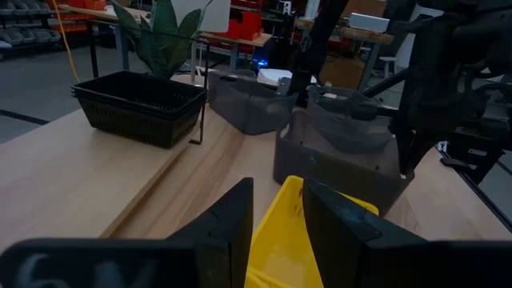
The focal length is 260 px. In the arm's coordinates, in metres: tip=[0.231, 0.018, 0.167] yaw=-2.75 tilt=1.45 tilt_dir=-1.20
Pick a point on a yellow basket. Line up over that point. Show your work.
Yellow basket: at (282, 268)
Going straight down, the gripper lands: below the image
Offset right in the image: about 0.046 m
Offset up in the image: about 0.106 m
Image right, in the arm's axes = (cos(yaw), sin(yaw)) = (cos(-2.75), sin(-2.75)) = (-0.924, -0.382)
Image up, in the arm's axes = (-sin(yaw), cos(yaw)) = (0.382, -0.924)
Move = offset right * image right + offset up * image up = 0.046 * (-0.924, -0.382) + 0.106 * (0.382, -0.924) = (-0.002, -0.116) m
Target = tip + move = (0.231, 0.018) + (-0.002, -0.116) = (0.229, -0.098) m
Length of the move = sqrt((-0.002)^2 + (-0.116)^2) = 0.116 m
Lined up to begin with (within 0.02 m)? 0.116 >= 0.02, so no
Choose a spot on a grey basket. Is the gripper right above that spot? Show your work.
Grey basket: at (254, 109)
Going straight down, the gripper lands: below the image
Offset right in the image: about 0.001 m
Offset up in the image: about 0.416 m
Image right, in the arm's axes = (cos(yaw), sin(yaw)) = (cos(-2.75), sin(-2.75)) = (-0.924, -0.382)
Image up, in the arm's axes = (-sin(yaw), cos(yaw)) = (0.382, -0.924)
Move = offset right * image right + offset up * image up = 0.001 * (-0.924, -0.382) + 0.416 * (0.382, -0.924) = (0.158, -0.385) m
Target = tip + move = (0.231, 0.018) + (0.158, -0.385) = (0.389, -0.367) m
Length of the move = sqrt(0.158^2 + (-0.385)^2) = 0.416 m
Lined up (within 0.02 m)? 0.416 >= 0.02, so no
